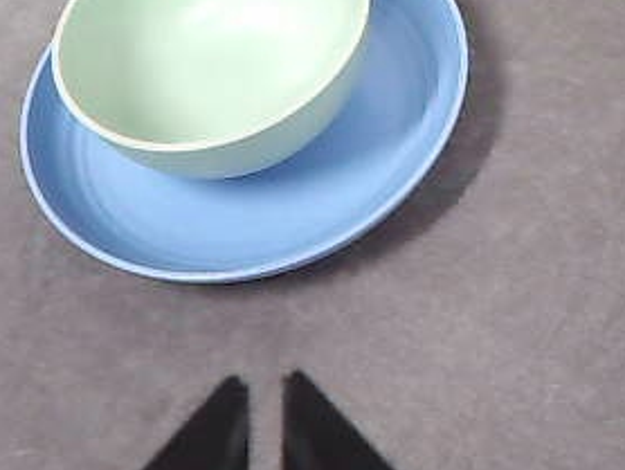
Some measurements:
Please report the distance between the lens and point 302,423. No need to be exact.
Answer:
0.11m
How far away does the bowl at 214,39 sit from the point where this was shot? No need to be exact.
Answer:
0.46m
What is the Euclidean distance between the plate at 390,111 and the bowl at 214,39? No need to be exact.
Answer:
0.09m
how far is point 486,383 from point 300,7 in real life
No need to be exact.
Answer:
0.18m
